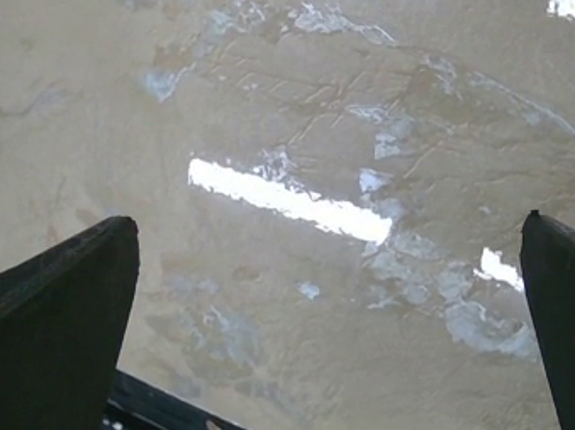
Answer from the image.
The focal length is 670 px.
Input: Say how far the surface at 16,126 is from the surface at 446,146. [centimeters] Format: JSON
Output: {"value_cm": 22.6}
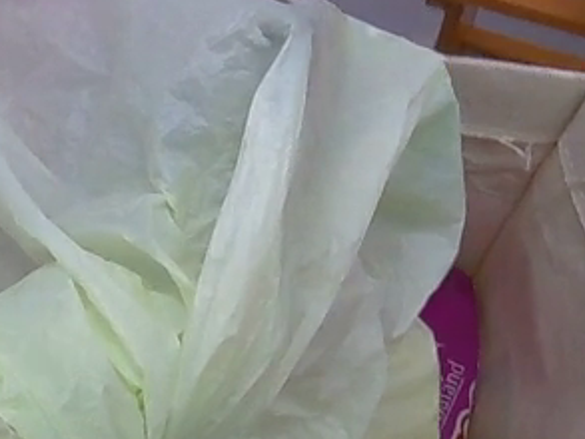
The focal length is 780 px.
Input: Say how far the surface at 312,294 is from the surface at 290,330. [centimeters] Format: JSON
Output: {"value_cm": 0.9}
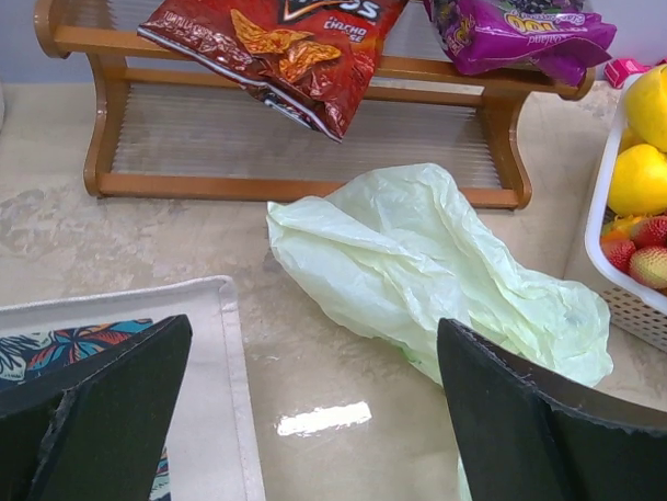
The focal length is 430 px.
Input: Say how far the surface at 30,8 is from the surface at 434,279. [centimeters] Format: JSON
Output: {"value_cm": 50.7}
